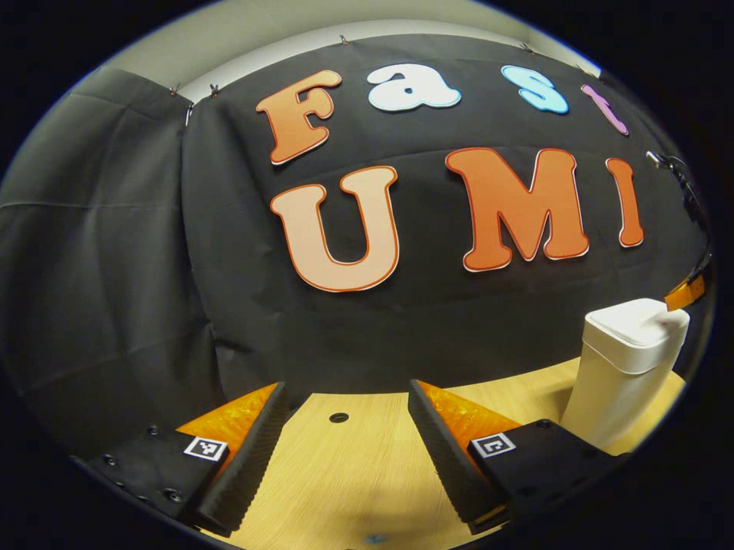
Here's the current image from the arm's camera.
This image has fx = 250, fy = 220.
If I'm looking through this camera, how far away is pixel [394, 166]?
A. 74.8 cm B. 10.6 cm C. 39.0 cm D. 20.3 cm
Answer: C. 39.0 cm
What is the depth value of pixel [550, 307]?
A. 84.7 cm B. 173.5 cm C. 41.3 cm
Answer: C. 41.3 cm
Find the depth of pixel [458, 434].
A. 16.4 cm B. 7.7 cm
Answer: B. 7.7 cm
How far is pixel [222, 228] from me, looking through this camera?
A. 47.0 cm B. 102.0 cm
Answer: A. 47.0 cm
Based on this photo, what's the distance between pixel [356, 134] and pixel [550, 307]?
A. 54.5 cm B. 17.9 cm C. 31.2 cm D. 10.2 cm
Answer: A. 54.5 cm
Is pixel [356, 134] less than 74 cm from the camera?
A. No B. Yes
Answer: B. Yes
